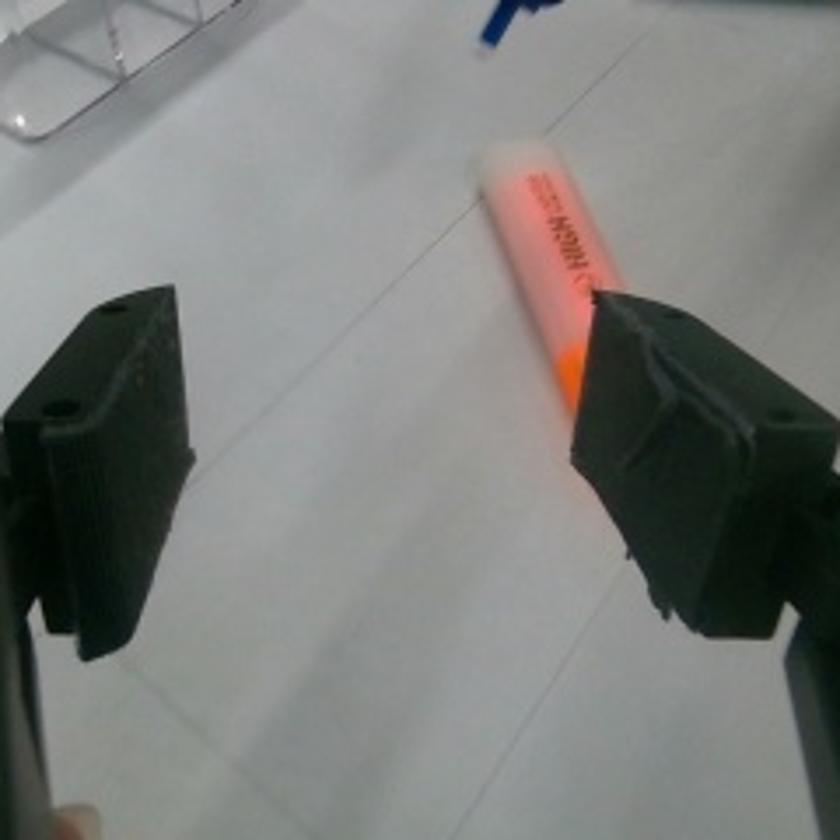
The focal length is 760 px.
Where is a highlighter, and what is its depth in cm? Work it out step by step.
Location: (544, 225)
Edges: (520, 289), (608, 254)
Apparent span = √((608 − 520)² + (289 − 254)²) = 95 px
Physical span ≈ 2.4 cm
Depth = focal length × physical span ÷ apparent span = 760 × 2.4 ÷ 95 = 19.2 cm
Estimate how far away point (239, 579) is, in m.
0.170
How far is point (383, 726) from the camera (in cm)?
15.2
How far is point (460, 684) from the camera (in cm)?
15.6
